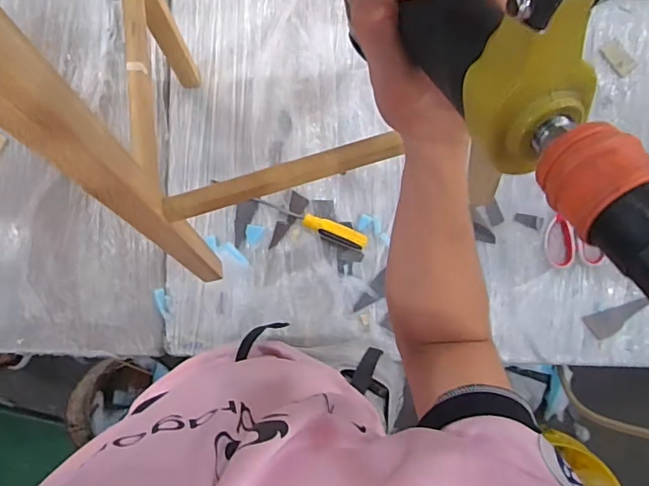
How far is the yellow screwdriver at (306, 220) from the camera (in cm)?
82.4
